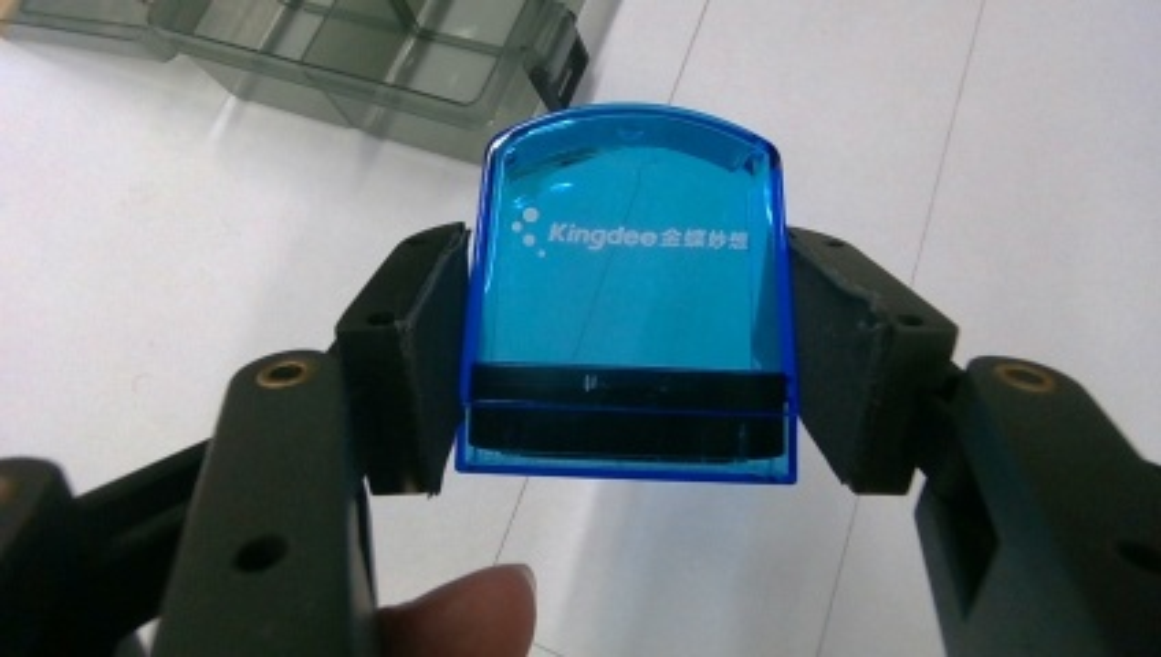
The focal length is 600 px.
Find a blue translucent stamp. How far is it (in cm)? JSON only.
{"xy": [625, 381], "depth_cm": 9.3}
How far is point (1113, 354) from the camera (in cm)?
17.2
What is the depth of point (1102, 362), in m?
0.17
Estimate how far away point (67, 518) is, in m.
0.06
